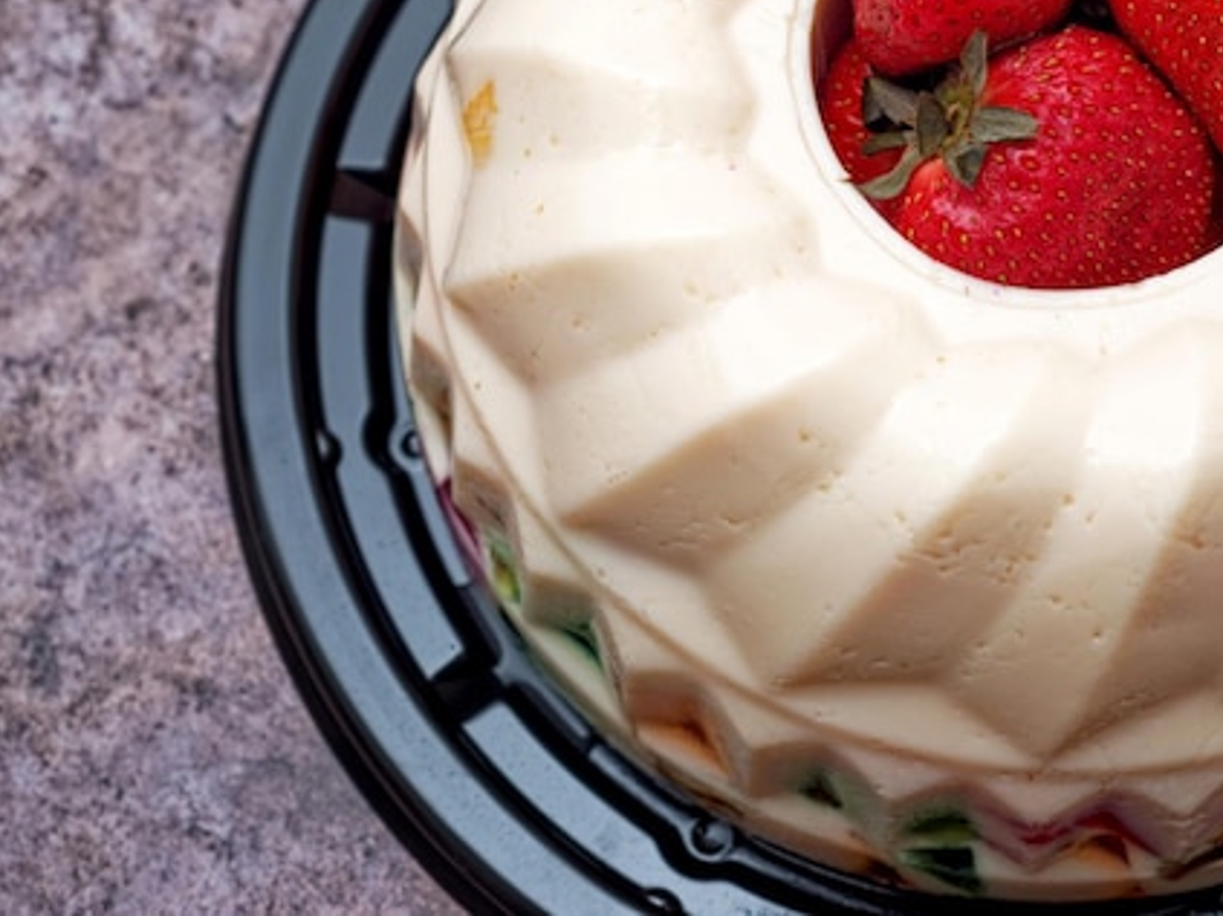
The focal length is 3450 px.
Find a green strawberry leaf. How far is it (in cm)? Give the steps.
Position in the image: (938, 122)
Edge pixels: (863, 148), (1022, 111)
Size in the image = √((1022 - 863)² + (148 - 111)²) = 163 px
Actual size ≈ 2.4 cm
Depth = focal length × actual size / size in the image = 3450 × 2.4 / 163 = 50.8 cm
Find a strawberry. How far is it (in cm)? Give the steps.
Position in the image: (1050, 166)
Edge pixels: (871, 117), (1209, 183)
Size in the image = √((1209 - 871)² + (183 - 117)²) = 344 px
Actual size ≈ 5.0 cm
Depth = focal length × actual size / size in the image = 3450 × 5.0 / 344 = 50.1 cm
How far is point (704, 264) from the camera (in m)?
0.508
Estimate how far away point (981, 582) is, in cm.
50.1
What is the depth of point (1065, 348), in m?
0.495
